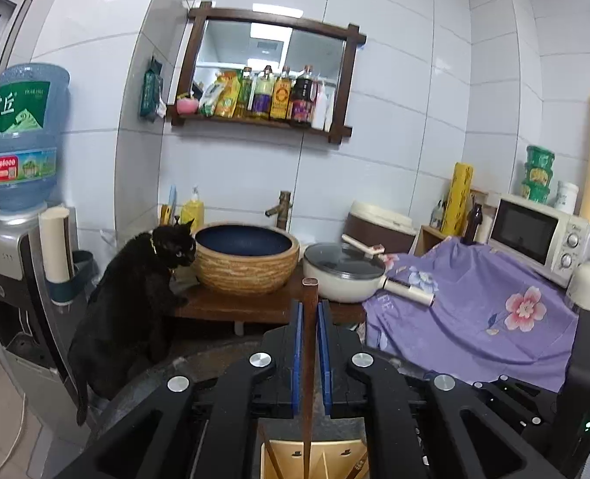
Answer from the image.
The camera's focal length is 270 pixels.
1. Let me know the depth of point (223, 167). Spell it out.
one hundred four centimetres
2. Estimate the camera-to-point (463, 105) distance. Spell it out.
one hundred eleven centimetres
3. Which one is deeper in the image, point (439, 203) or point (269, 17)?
point (439, 203)
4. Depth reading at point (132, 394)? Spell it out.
thirty-eight centimetres
